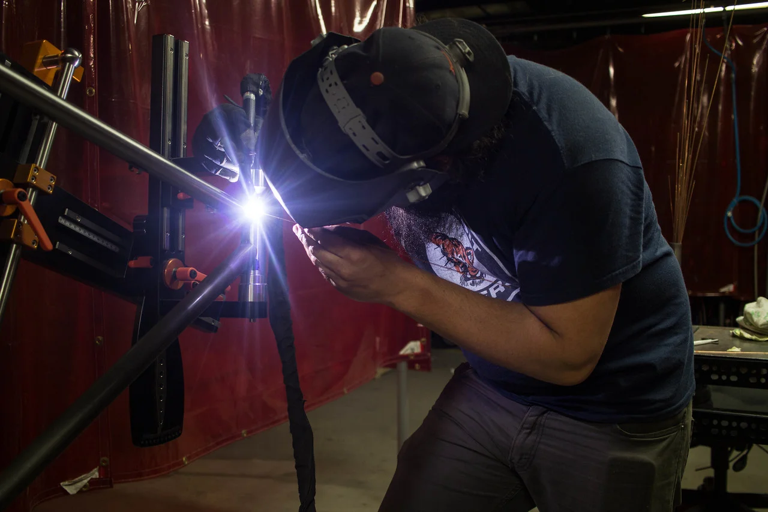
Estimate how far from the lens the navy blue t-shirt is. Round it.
about 79 cm
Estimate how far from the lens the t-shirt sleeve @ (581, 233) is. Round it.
about 78 cm
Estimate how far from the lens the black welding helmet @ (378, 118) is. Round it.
about 75 cm
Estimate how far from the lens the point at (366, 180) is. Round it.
about 78 cm
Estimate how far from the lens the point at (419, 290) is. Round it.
about 87 cm
